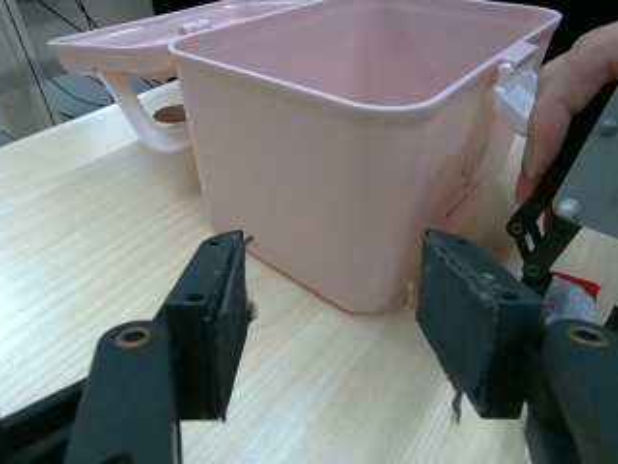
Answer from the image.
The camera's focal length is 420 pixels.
Q: How far into the scene is the spot at pixel 383,377, counting from the camera?
A: 213 mm
B: 75 mm
C: 151 mm
D: 107 mm
A: A
Q: I'd like the distance from the camera to the spot at pixel 613,124.
A: 25 mm
B: 55 mm
C: 120 mm
D: 265 mm
A: C
Q: Which one is farther, camera-wise: the spot at pixel 252,379 or the spot at pixel 470,28?
A: the spot at pixel 252,379
B: the spot at pixel 470,28
A: B
Q: Depth of the spot at pixel 87,93 minus depth of the spot at pixel 178,66?
A: 1709 mm
B: 4909 mm
C: 2897 mm
D: 1009 mm
A: A
Q: Judging from the image, how far is the spot at pixel 87,93 from the spot at pixel 383,377?
A: 4027 mm
B: 1152 mm
C: 2153 mm
A: C
Q: How far does the spot at pixel 163,376 lie from the point of view of this shot?
A: 60 mm
B: 38 mm
A: A
